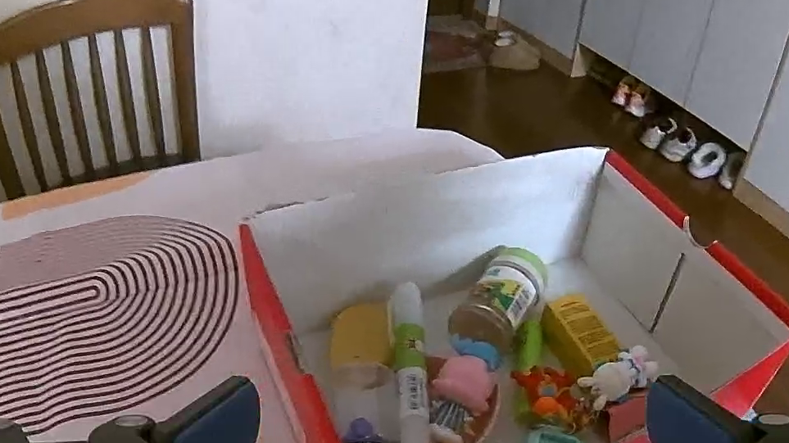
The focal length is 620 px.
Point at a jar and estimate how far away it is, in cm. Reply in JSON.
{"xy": [503, 297], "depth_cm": 41.7}
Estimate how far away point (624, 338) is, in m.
0.460
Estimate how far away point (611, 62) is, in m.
2.657
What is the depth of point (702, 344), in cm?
41.2
